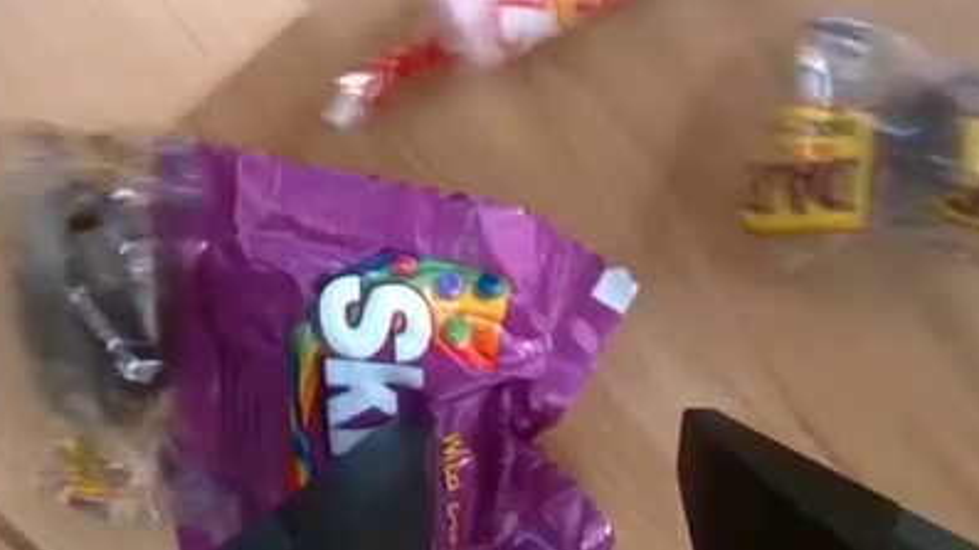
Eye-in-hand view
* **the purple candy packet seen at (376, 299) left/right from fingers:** Left: 25 millimeters.
